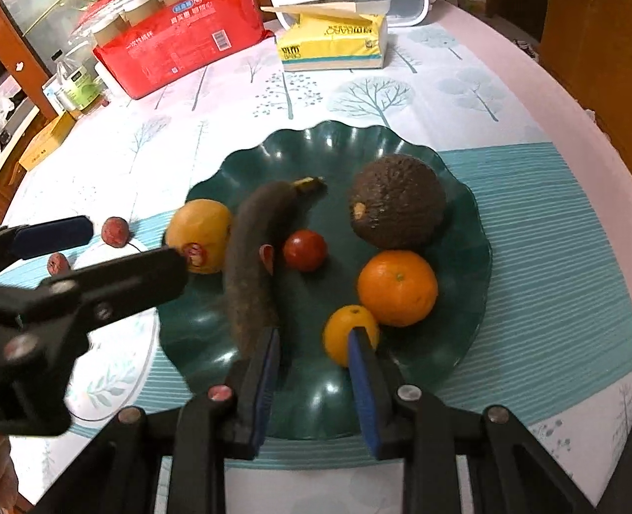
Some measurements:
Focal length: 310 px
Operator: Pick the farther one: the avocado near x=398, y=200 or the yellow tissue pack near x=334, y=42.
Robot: It's the yellow tissue pack.
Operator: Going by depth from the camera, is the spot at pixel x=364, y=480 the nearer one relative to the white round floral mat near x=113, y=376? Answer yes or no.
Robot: yes
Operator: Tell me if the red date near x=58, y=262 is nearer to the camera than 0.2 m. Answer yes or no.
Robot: no
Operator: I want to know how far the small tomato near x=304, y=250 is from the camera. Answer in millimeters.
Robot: 186 mm from the camera.
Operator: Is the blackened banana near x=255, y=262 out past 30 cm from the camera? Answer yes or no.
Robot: no
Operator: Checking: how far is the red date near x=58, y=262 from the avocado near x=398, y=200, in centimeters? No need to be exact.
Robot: About 36 cm, straight-line.
